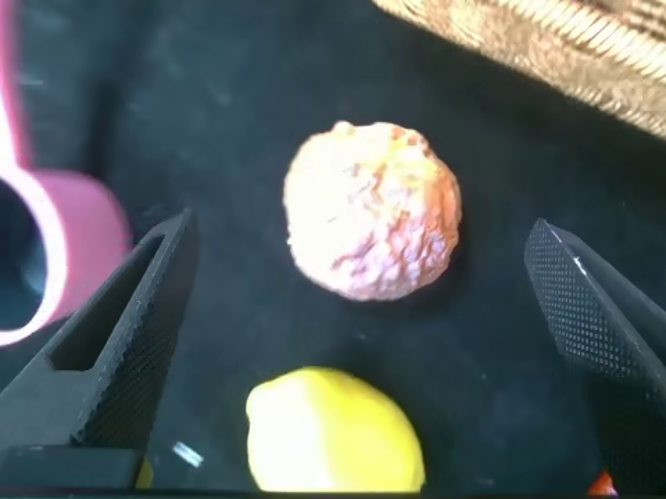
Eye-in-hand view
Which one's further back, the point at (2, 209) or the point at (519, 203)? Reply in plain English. Farther: the point at (2, 209)
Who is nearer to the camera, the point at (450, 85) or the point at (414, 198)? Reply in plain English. Should be the point at (414, 198).
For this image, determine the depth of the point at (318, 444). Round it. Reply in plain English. About 19 cm.
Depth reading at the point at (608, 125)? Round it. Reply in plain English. I'd estimate 19 cm.
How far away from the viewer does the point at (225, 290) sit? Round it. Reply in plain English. 24 cm or so.
